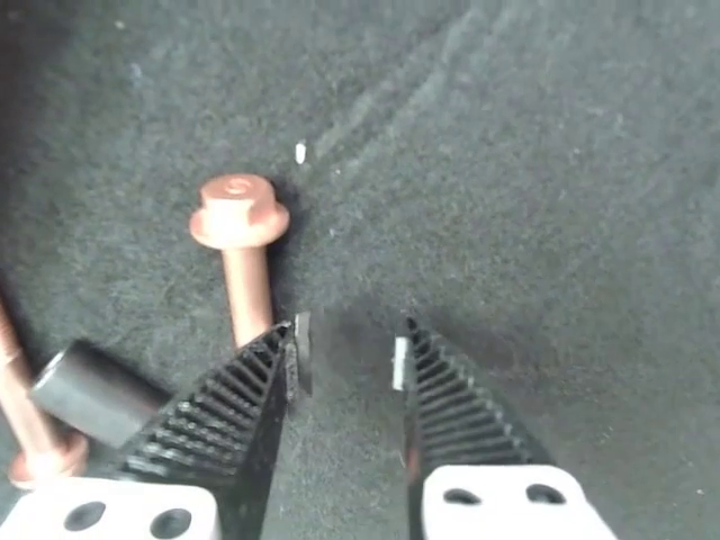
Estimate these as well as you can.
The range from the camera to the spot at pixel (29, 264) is 5.1 inches.
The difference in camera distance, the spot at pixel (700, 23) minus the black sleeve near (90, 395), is -1.4 inches.
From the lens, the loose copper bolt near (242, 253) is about 4.8 inches away.
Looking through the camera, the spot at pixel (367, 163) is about 4.6 inches away.
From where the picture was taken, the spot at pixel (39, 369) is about 5.8 inches away.
